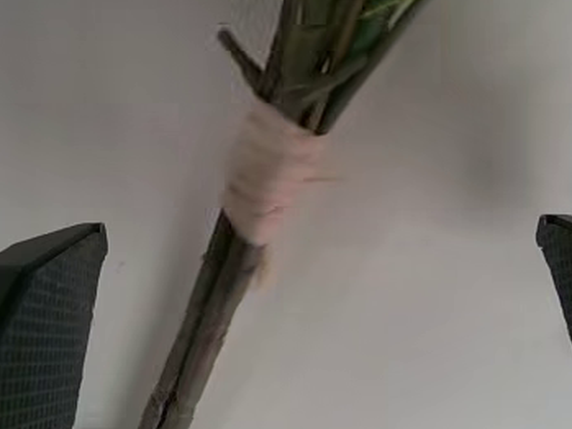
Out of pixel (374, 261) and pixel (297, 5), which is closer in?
Pixel (297, 5)
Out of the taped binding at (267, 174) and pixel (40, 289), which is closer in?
Pixel (40, 289)
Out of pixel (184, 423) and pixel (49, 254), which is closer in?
Pixel (49, 254)
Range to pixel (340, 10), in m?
0.091 meters
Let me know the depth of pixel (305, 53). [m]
0.094 meters
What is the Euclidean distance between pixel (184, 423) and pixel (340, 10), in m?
0.083 meters
